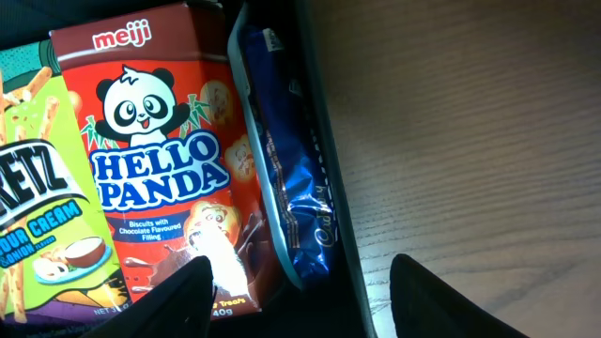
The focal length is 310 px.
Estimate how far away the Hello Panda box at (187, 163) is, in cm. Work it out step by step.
Actual size: about 6.7 cm
Edge pixels: (96, 184), (250, 150)
Size in pixels = sqrt((250 - 96)^2 + (184 - 150)^2) = 158 px
Depth = focal length * actual size / size in pixels = 310 * 6.7 / 158 = 13.1 cm
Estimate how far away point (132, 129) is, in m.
0.13
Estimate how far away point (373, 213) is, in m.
0.18
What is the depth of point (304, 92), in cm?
14.8
